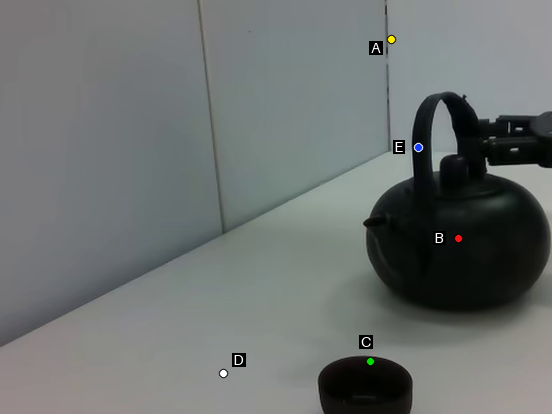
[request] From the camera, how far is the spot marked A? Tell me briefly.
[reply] Approximately 37.7 inches.
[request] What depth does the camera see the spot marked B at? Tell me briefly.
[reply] Somewhere near 18.1 inches.
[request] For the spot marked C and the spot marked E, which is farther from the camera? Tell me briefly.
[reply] Probably the spot marked E.
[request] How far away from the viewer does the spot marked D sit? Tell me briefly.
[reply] 17.1 inches, roughly.
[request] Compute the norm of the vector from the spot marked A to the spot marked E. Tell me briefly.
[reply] It's about 21.0 inches.
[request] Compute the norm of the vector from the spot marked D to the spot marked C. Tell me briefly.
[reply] About 4.3 inches, straight-line.
